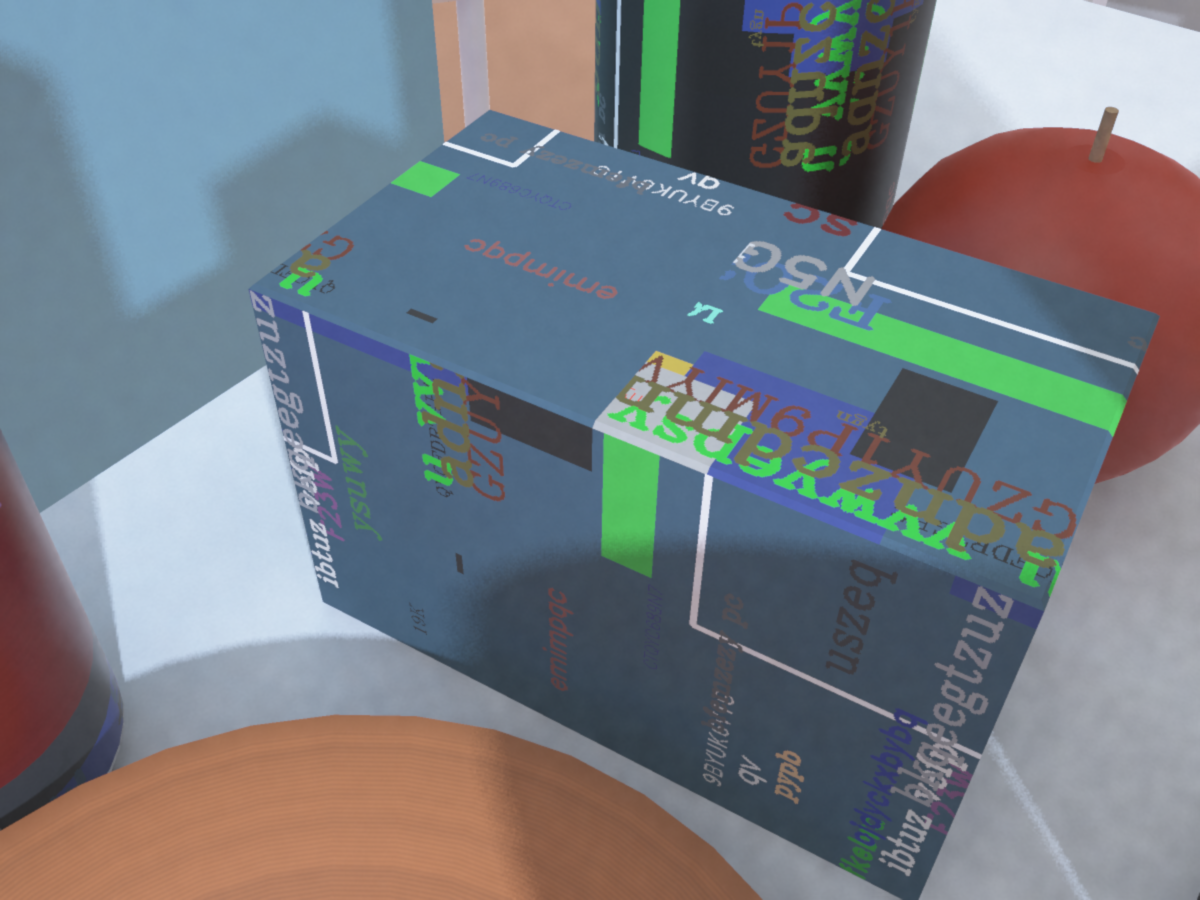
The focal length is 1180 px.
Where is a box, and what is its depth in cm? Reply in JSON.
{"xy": [697, 470], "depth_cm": 15.4}
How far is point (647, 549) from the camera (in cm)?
16.9
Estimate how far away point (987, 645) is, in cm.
14.6
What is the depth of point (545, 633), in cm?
19.7
